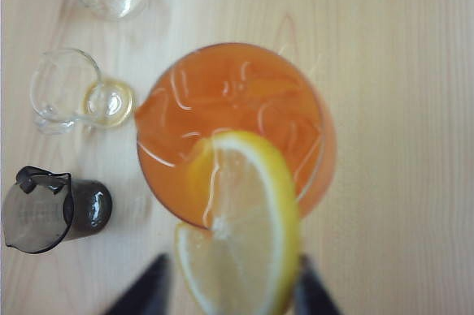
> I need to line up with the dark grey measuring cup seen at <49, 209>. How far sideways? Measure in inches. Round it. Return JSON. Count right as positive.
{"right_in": -7}
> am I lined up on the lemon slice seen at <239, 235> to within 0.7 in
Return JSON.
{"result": true}
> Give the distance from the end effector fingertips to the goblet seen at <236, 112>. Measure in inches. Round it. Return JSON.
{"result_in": 2}
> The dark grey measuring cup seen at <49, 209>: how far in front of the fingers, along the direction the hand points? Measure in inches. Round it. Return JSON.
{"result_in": 7}
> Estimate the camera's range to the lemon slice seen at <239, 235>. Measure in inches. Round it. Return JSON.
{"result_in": 5}
